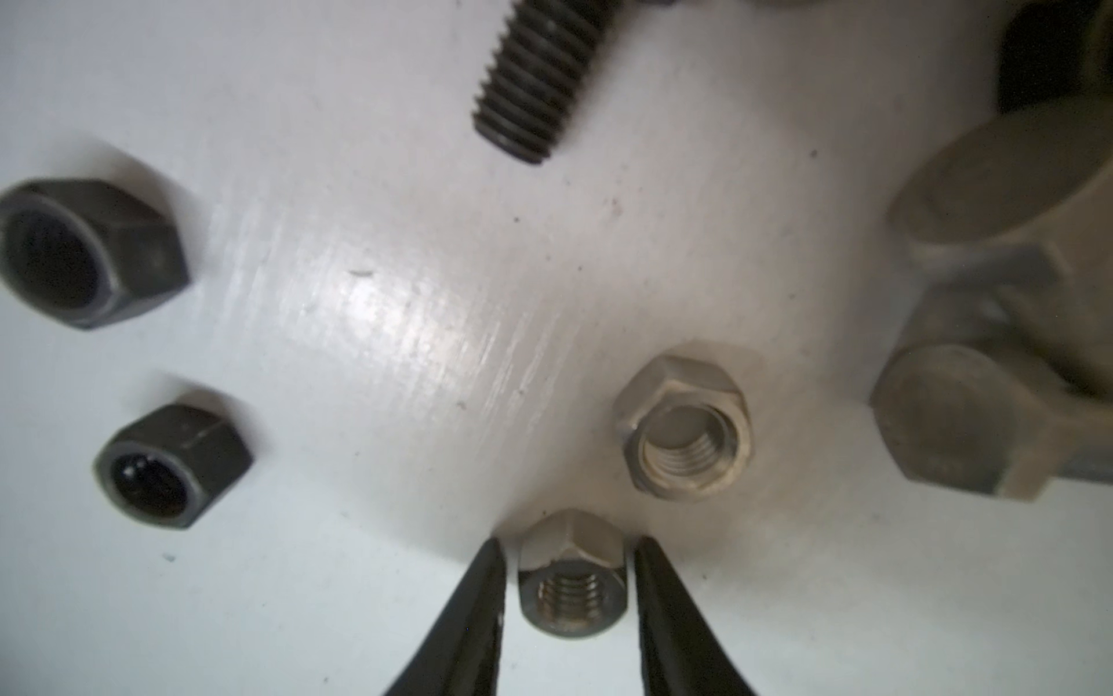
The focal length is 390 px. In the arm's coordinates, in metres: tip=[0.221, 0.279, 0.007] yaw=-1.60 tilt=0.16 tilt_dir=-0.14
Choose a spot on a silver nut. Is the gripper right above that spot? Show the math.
Silver nut: pixel (574, 547)
Spot straight below the gripper: (563, 567)
Gap right in the image ≈ 0.003 m
Gap up in the image ≈ 0.014 m
Image right, in the arm's axes = (cos(yaw), sin(yaw)) = (cos(-1.60), sin(-1.60)) = (-0.029, -1.000)
Image up, in the arm's axes = (-sin(yaw), cos(yaw)) = (1.000, -0.029)
Move = gap right · image right + gap up · image up = 0.003 · (-0.029, -1.000) + 0.014 · (1.000, -0.029) = (0.014, -0.003) m
New position = tip + move = (0.221, 0.279) + (0.014, -0.003) = (0.235, 0.276) m
Distance to move = √(0.014² + (-0.003)²) = 0.014 m
Lined up (within 0.02 m)? 0.014 < 0.02, so yes
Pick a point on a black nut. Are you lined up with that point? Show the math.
Black nut: pixel (168, 465)
Spot straight below the gripper: (563, 567)
Gap right in the image ≈ -0.076 m
Gap up in the image ≈ 0.034 m
Image right, in the arm's axes = (cos(yaw), sin(yaw)) = (cos(-1.60), sin(-1.60)) = (-0.029, -1.000)
Image up, in the arm's axes = (-sin(yaw), cos(yaw)) = (1.000, -0.029)
Move = gap right · image right + gap up · image up = -0.076 · (-0.029, -1.000) + 0.034 · (1.000, -0.029) = (0.036, 0.075) m
New position = tip + move = (0.221, 0.279) + (0.036, 0.075) = (0.257, 0.354) m
Distance to move = √(0.036² + 0.075²) = 0.083 m
Lined up (within 0.02 m)? 0.083 ≥ 0.02, so no
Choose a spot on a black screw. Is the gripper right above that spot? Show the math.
Black screw: pixel (554, 30)
Spot straight below the gripper: (563, 567)
Gap right in the image ≈ -0.002 m
Gap up in the image ≈ 0.099 m
Image right, in the arm's axes = (cos(yaw), sin(yaw)) = (cos(-1.60), sin(-1.60)) = (-0.029, -1.000)
Image up, in the arm's axes = (-sin(yaw), cos(yaw)) = (1.000, -0.029)
Move = gap right · image right + gap up · image up = -0.002 · (-0.029, -1.000) + 0.099 · (1.000, -0.029) = (0.099, -0.001) m
New position = tip + move = (0.221, 0.279) + (0.099, -0.001) = (0.320, 0.278) m
Distance to move = √(0.099² + (-0.001)²) = 0.099 m
Lined up (within 0.02 m)? 0.099 ≥ 0.02, so no
